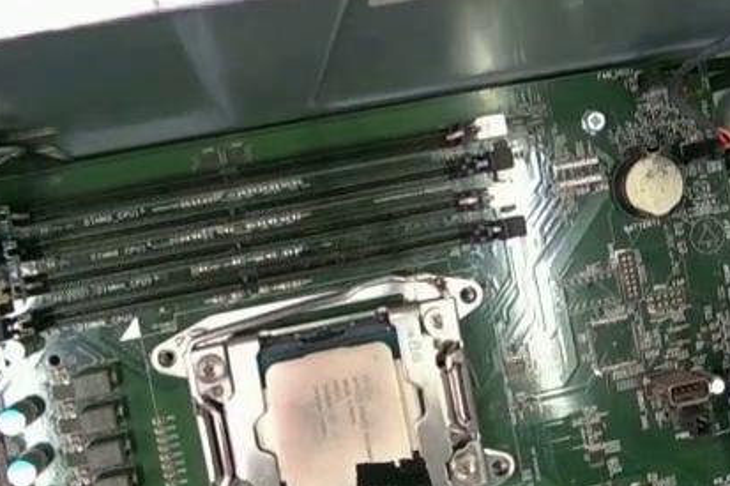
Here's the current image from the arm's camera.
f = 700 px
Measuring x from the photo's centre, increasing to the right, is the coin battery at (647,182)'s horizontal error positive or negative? positive
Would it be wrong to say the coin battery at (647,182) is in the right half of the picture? no
